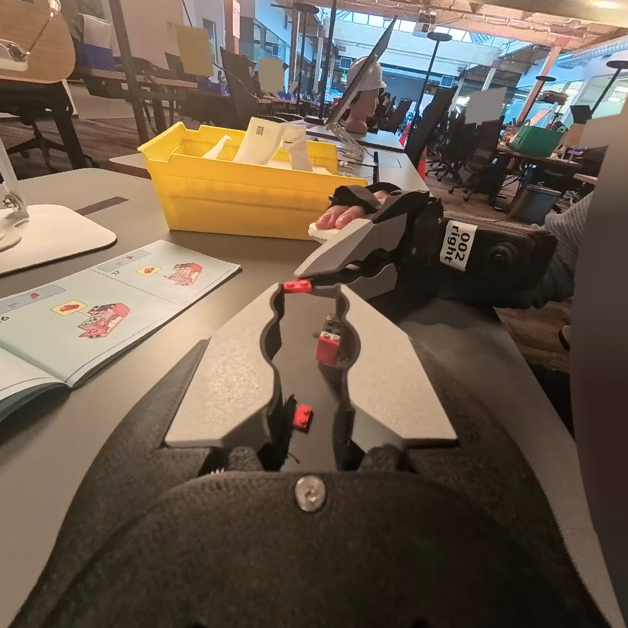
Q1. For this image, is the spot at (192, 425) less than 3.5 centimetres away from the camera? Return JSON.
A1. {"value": false}

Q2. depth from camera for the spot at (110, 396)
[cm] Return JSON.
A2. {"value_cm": 17.8}

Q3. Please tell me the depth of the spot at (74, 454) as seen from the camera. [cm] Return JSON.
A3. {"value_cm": 14.9}

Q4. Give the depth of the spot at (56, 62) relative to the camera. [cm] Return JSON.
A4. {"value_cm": 28.3}

